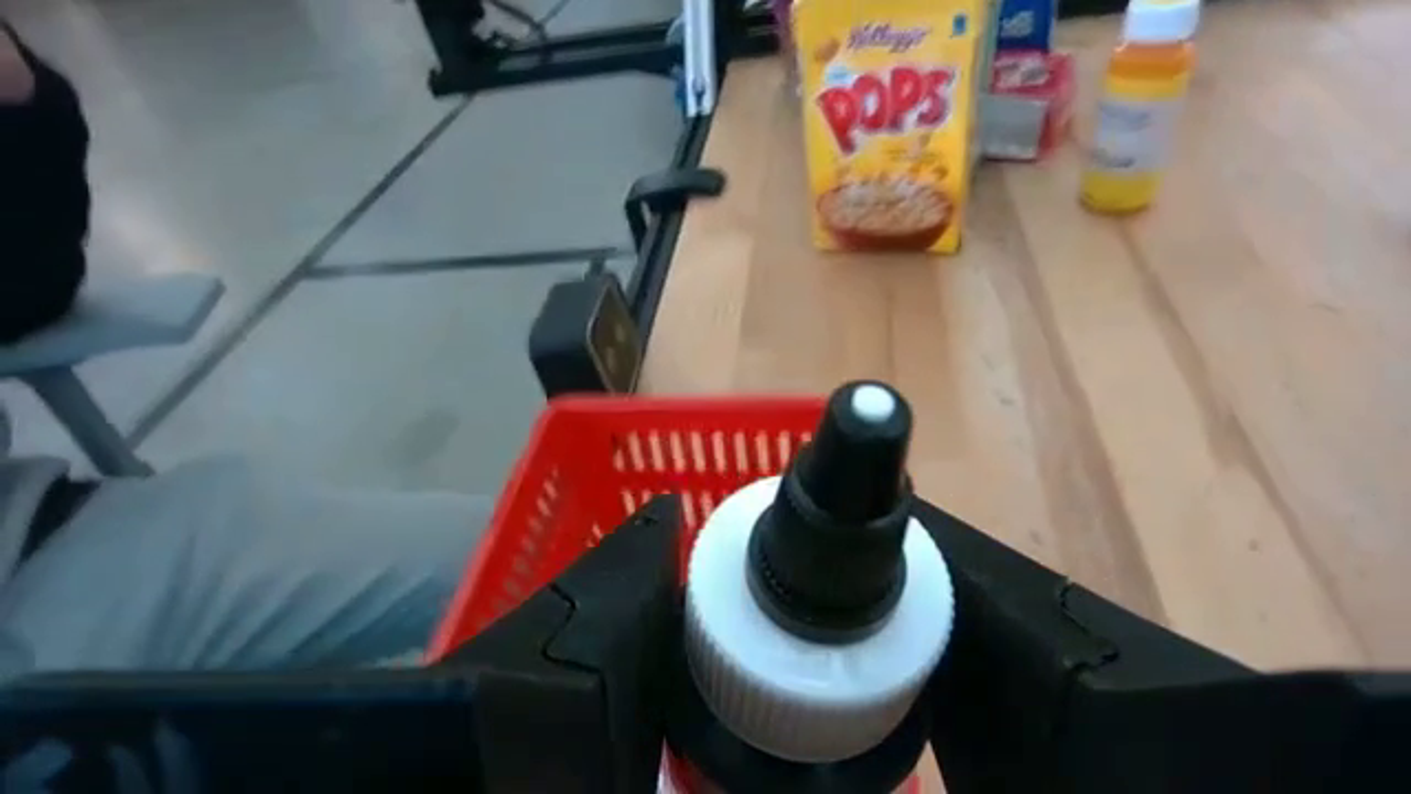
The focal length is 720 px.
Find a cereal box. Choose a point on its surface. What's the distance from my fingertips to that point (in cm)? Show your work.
Where the fingertips would meet: pixel (780, 524), depth: about 10.9 cm
Cereal box: pixel (894, 54), depth: about 30.0 cm
Ahead = object depth - fingertip depth = 30.0 - 10.9 = 19.1 cm
Right of the fingertips: about 6.7 cm
Down from the fingertips: about -16.6 cm
Straight-line distance = sqrt(ahead^2 + right^2 + down^2) = sqrt(19.1^2 + 6.7^2 + (-16.6)^2) = 26.2 cm
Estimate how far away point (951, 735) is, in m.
0.081
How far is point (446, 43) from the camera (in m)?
0.629
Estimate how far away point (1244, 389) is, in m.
0.263
